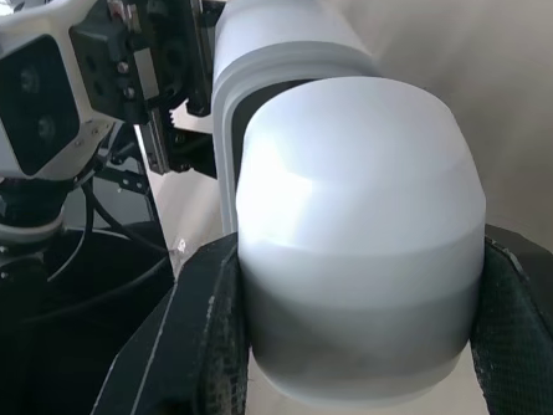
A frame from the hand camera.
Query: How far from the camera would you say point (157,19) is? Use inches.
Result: Looks like 7.4 inches.
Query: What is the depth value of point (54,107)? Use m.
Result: It's 0.180 meters away.
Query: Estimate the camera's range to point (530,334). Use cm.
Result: That's 6.4 centimeters.
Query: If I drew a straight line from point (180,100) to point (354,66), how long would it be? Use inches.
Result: It comes to 4.4 inches.
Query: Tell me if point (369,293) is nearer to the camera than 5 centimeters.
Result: No.
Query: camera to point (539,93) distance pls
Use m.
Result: Roughly 0.144 meters from the viewpoint.
